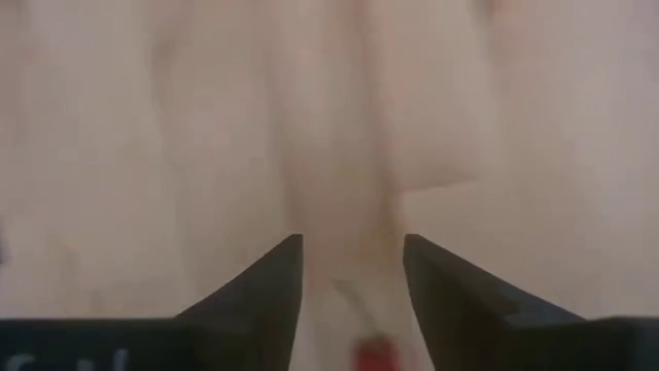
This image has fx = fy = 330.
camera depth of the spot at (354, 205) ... 0.141 m
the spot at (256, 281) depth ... 0.072 m
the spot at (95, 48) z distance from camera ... 0.142 m
